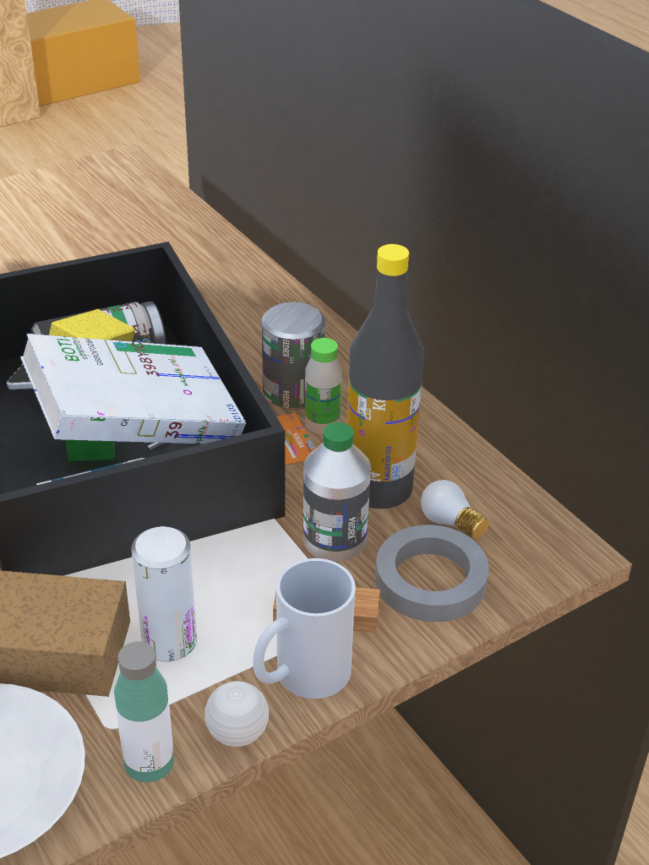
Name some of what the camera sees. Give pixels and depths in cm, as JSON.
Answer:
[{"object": "bulb", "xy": [452, 508], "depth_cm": 130.4}, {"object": "ball", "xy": [237, 714], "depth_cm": 107.6}]

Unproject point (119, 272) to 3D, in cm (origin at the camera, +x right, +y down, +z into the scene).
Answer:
(-25.3, -19.8, 153.6)

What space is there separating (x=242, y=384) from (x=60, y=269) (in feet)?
1.045

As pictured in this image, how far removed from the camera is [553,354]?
1.447 m

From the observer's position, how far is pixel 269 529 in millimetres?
1325

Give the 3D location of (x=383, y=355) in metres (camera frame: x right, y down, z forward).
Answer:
(0.058, -0.077, 1.233)

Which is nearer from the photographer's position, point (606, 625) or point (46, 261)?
point (606, 625)

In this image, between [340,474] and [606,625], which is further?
[606,625]

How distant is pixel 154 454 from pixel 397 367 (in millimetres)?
332

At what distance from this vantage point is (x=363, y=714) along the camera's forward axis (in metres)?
1.157

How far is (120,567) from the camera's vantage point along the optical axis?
1278mm

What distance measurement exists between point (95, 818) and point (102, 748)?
0.072 metres

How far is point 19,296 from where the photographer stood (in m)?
1.502

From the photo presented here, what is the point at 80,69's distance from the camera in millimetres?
4005

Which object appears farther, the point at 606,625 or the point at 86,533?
the point at 606,625

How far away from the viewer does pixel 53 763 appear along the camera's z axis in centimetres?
108.3

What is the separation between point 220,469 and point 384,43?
60.0 cm

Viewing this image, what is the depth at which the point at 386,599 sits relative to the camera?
124.5 centimetres
